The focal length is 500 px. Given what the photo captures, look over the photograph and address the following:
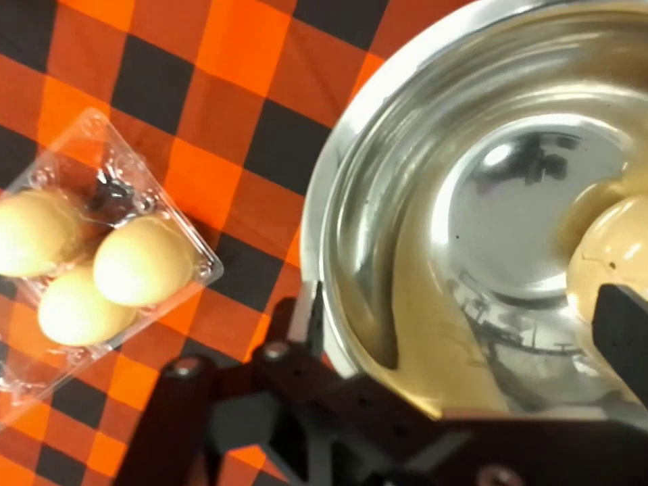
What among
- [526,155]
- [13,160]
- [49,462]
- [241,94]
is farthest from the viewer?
[49,462]

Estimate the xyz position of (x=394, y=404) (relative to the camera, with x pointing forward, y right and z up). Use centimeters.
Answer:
(9.1, 1.3, -3.0)

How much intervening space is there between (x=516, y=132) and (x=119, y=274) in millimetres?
207

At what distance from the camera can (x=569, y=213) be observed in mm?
236

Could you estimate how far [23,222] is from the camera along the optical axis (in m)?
0.271

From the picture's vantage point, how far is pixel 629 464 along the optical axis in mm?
81

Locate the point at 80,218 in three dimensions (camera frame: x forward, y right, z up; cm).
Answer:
(29.6, -13.9, 1.4)

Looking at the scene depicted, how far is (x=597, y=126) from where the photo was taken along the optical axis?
21.7 centimetres

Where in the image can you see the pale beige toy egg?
[636, 237]

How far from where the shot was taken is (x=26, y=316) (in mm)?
369

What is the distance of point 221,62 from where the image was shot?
266mm

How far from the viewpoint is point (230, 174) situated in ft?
0.944

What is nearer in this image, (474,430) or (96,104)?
(474,430)

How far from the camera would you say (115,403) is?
384mm

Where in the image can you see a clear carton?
[201,274]

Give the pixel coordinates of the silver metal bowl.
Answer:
(369, 101)

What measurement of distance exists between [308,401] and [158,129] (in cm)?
23.4

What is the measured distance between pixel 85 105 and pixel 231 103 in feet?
0.297

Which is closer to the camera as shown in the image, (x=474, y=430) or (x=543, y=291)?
(x=474, y=430)

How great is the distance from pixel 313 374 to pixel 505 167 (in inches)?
6.73
